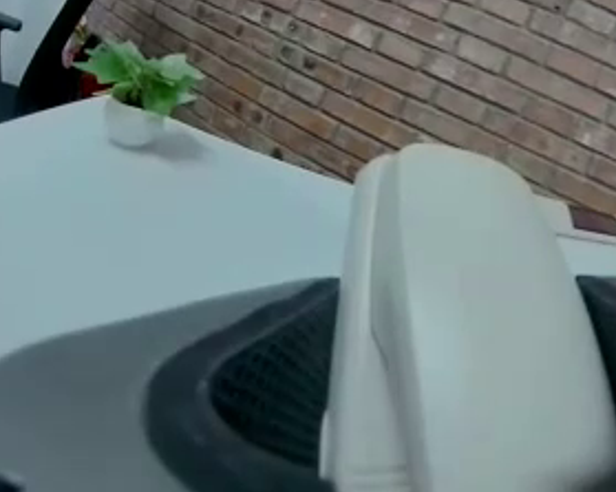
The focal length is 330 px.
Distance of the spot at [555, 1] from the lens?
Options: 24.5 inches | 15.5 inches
15.5 inches
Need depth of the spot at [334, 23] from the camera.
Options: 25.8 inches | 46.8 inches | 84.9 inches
25.8 inches
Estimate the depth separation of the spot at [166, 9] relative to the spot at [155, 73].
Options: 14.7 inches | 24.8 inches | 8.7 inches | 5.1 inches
24.8 inches
